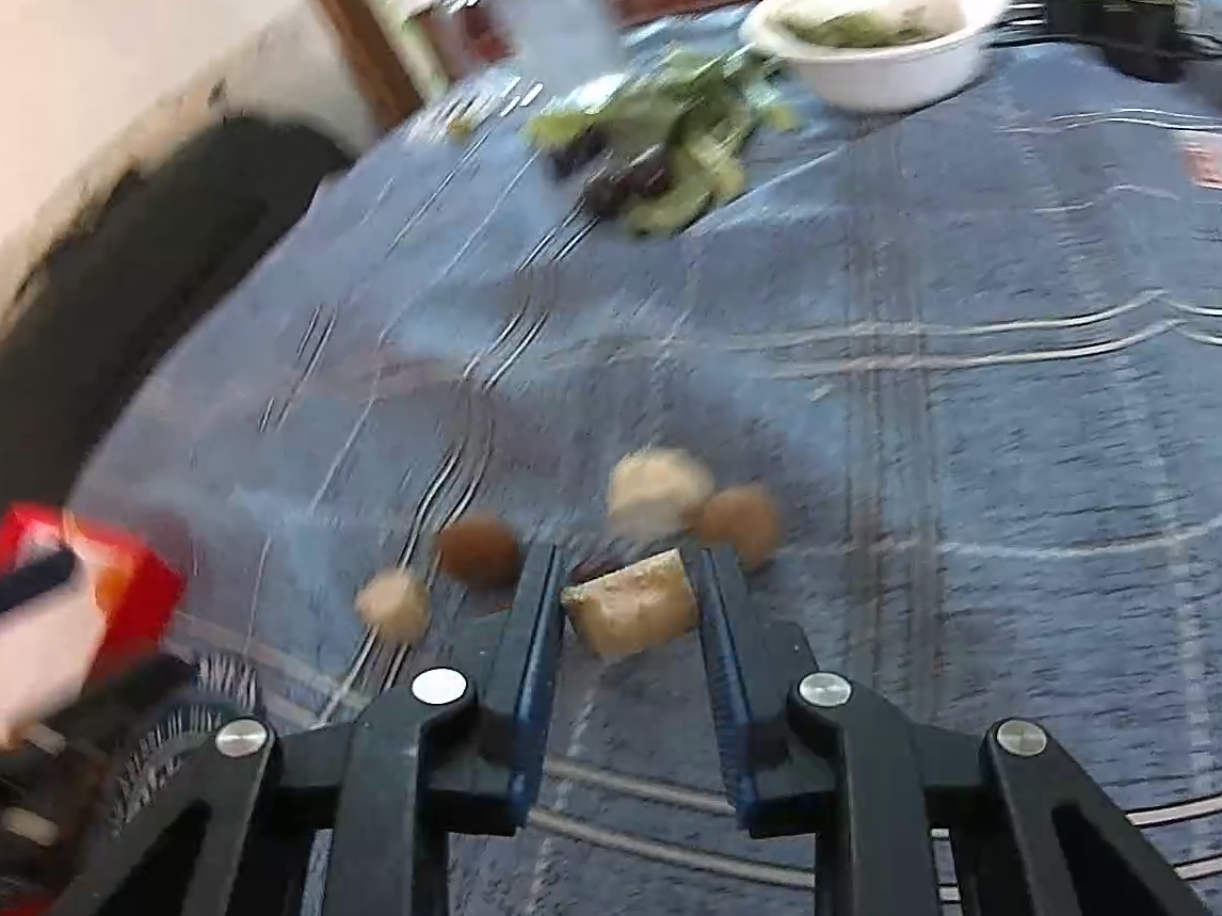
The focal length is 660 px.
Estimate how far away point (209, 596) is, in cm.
24.2
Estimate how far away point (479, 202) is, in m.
0.41
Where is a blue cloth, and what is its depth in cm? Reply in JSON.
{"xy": [1115, 451], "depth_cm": 14.5}
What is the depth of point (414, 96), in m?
1.46
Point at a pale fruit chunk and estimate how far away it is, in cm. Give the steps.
Location: (630, 610)
Edges: (618, 570), (646, 649)
Size in the image = √((646 − 618)² + (649 − 570)²) = 84 px
Real size ≈ 1.5 cm
Distance from the camera = focal length × real size ÷ size in the image = 660 × 1.5 ÷ 84 = 11.8 cm
